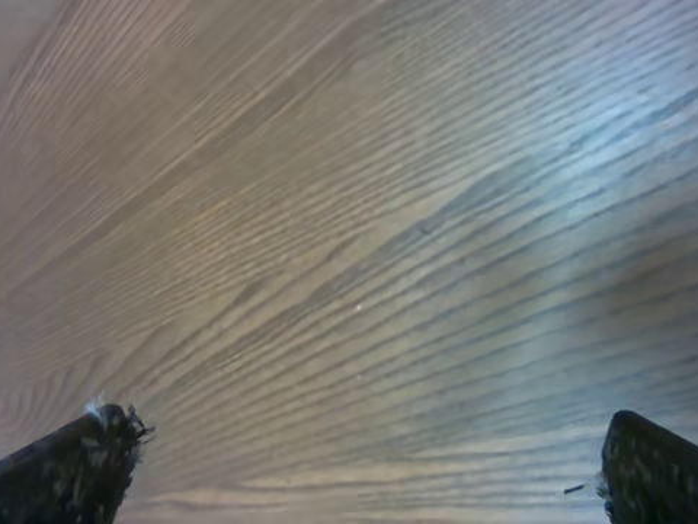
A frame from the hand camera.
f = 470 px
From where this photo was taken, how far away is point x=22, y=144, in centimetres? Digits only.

42.2

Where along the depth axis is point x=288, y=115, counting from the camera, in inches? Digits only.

10.6

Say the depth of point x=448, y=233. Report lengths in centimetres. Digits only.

22.7

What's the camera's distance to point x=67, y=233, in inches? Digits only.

15.8

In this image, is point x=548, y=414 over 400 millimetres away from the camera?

no

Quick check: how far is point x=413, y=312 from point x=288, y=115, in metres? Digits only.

0.131

